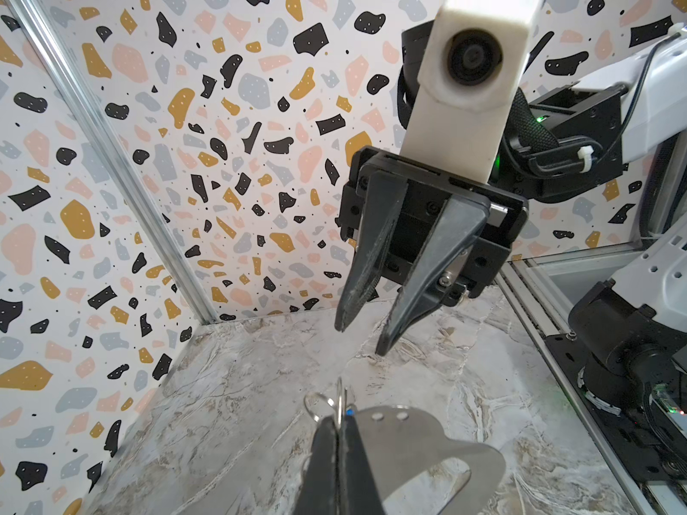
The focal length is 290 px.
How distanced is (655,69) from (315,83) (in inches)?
17.43

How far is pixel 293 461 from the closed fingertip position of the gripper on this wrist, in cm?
38.9

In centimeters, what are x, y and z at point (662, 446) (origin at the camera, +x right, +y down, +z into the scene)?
(36.6, 20.2, 33.2)

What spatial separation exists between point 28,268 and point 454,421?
677mm

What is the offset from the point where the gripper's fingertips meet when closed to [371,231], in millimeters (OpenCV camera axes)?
(17, -66, 47)

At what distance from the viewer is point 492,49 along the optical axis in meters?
0.103

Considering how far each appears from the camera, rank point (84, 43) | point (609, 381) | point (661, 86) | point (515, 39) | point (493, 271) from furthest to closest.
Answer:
point (84, 43) > point (609, 381) > point (661, 86) > point (493, 271) > point (515, 39)

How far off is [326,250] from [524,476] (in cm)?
49.8

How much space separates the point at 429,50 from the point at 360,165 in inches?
2.88

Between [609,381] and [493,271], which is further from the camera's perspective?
[609,381]

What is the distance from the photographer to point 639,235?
24.26 inches

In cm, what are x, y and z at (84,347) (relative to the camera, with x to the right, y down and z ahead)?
(-45.7, 14.8, 48.6)

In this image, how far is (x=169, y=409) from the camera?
53.2cm

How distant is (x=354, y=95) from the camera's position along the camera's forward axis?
0.531 meters

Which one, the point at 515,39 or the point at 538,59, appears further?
the point at 538,59

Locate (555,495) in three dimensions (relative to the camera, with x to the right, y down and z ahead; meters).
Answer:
(0.236, 0.246, 0.315)

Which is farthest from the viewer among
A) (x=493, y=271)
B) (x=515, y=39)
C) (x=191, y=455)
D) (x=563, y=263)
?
(x=563, y=263)

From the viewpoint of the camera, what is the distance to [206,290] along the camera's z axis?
2.491ft

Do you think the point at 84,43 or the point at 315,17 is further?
the point at 84,43

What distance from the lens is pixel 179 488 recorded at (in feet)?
1.328

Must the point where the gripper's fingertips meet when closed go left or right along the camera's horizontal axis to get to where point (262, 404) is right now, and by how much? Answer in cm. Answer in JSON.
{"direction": "left", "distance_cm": 13.9}

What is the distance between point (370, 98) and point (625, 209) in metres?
0.545

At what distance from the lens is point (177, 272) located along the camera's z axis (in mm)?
703

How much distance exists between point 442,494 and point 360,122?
0.550m

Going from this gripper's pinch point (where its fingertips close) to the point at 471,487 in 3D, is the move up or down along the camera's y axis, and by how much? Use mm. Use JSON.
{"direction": "down", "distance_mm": 199}

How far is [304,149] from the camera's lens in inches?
22.75

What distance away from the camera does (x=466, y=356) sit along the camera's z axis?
484 millimetres
